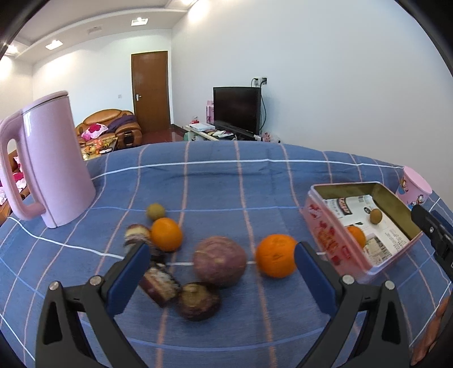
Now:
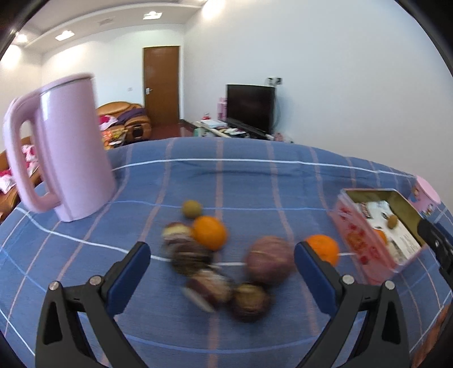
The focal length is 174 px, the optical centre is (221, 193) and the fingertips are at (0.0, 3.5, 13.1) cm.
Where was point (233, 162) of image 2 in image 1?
[199, 165]
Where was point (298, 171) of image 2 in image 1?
[265, 169]
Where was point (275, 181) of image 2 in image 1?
[241, 181]
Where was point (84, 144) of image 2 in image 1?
[63, 156]
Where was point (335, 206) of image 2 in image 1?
[306, 203]
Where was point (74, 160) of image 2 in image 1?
[55, 172]
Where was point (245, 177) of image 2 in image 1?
[211, 179]
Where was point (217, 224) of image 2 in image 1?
[174, 225]
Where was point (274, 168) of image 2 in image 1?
[240, 168]
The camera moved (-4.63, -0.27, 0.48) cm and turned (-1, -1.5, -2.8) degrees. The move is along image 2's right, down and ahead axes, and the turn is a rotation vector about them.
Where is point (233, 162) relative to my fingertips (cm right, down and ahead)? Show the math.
In image 1: (199, 165)
Lens distortion: small
With the camera's turn undone = (199, 165) rotated by (1, 1.5, 2.8) degrees = (205, 161)
Parallax in x = 205 - 233 = -28 px
Pixels from centre = 205 - 221 = -16 px
Depth = (focal length * move right - pixels from centre * move ahead) / parallax = (174 * (-4.63) - (-16) * 0.48) / (-28) = (-805.62 - (-7.68)) / (-28) = -797.94 / (-28) = 28.5 cm
Right of the camera = (x - centre x) * depth / focal length = (233 - 221) * 28.5 / 174 = 2.0 cm
Down from the camera = (y - centre y) * depth / focal length = (162 - 193) * 28.5 / 174 = -5.1 cm
From the fingertips = (right, down, depth) - fingertips = (2.0, -5.1, 28.5) - (0.0, 3.5, 13.1) = (2.0, -8.6, 15.4) cm
Between the fingers? no
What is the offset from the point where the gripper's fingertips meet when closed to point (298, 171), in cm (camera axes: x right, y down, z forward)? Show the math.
In image 1: (265, 169)
Lens distortion: too large to triangulate
Depth: about 27.7 cm
Right of the camera: about 13.2 cm
Down from the camera: about -3.9 cm
From the fingertips = (right, down, depth) - fingertips = (13.2, -3.9, 27.7) - (0.0, 3.5, 13.1) = (13.2, -7.4, 14.6) cm
Between the fingers? no
